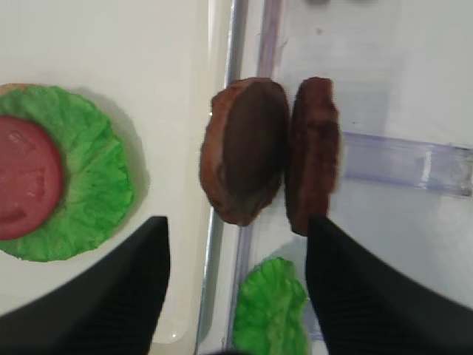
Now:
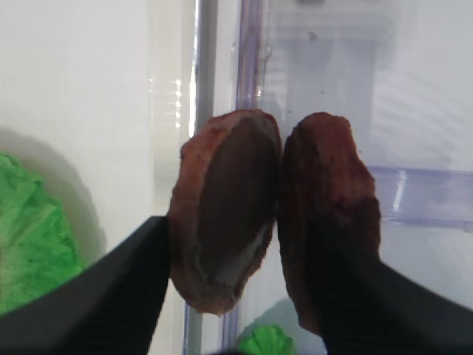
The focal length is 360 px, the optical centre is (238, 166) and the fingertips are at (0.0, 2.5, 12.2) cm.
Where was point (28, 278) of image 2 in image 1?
[90, 199]
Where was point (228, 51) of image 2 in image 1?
[254, 38]
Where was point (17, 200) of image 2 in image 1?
[90, 136]
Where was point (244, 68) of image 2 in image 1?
[265, 51]
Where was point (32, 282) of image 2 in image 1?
[92, 203]
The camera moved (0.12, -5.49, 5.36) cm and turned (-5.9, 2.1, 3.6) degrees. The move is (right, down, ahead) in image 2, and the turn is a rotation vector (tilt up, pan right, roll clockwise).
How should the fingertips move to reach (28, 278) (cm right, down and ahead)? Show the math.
Same point in image 1: (90, 199)
Lens distortion: small
With the camera's turn undone = (90, 199) rotated by (5.9, -2.1, -3.6) degrees = (76, 172)
Disparity in y = 172 - 278 = -106 px
Pixels from centre = 172 - 166 = 6 px
Depth = (focal length * move down - pixels from centre * move ahead) / disparity = (360 * (-5.49) - 6 * 5.36) / (-106) = (-1976.4 - 32.16) / (-106) = -2008.56 / (-106) = 18.9 cm
Right of the camera = (x - centre x) * depth / focal length = (28 - 238) * 18.9 / 360 = -11.0 cm
Down from the camera = (y - centre y) * depth / focal length = (278 - 166) * 18.9 / 360 = 5.9 cm
Offset = (right, down, depth) - fingertips = (-11.0, 5.9, 18.9) - (0.0, 2.5, 12.2) = (-11.0, 3.4, 6.7) cm
If I closed now, would that point be between the fingertips? no
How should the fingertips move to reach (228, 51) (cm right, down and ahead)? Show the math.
Same point in image 1: (254, 38)
Lens distortion: small
With the camera's turn undone = (254, 38) rotated by (5.9, -2.1, -3.6) degrees = (232, -6)
Disparity in y = -6 - 51 = -57 px
Pixels from centre = -6 - 166 = -172 px
Depth = (focal length * move down - pixels from centre * move ahead) / disparity = (360 * (-5.49) - (-172) * 5.36) / (-57) = (-1976.4 - (-921.92)) / (-57) = -1054.48 / (-57) = 18.5 cm
Right of the camera = (x - centre x) * depth / focal length = (228 - 238) * 18.5 / 360 = -0.5 cm
Down from the camera = (y - centre y) * depth / focal length = (51 - 166) * 18.5 / 360 = -5.9 cm
Offset = (right, down, depth) - fingertips = (-0.5, -5.9, 18.5) - (0.0, 2.5, 12.2) = (-0.5, -8.4, 6.3) cm
If I closed now, would that point be between the fingertips? no
